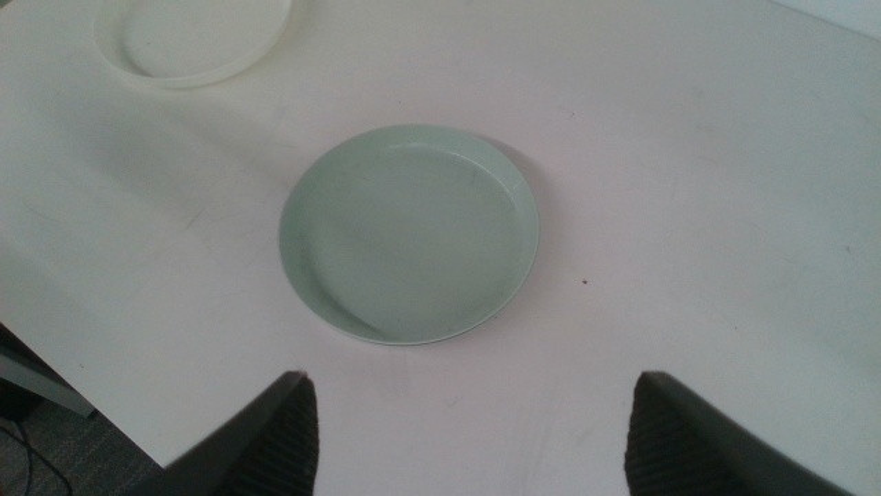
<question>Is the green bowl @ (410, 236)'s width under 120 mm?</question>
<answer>No</answer>
